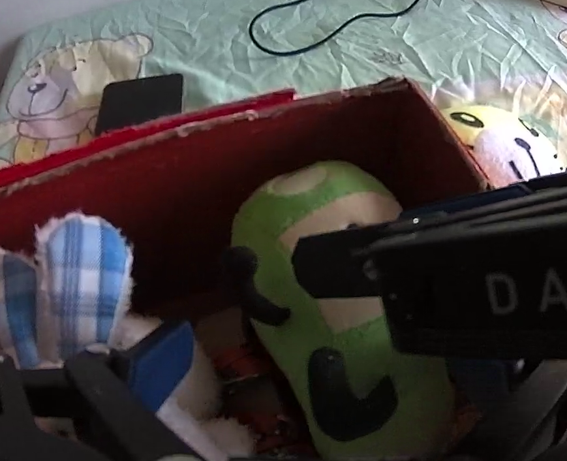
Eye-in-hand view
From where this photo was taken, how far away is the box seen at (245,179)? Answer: 8 inches
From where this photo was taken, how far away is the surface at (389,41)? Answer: 17 inches
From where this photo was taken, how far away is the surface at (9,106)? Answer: 16 inches
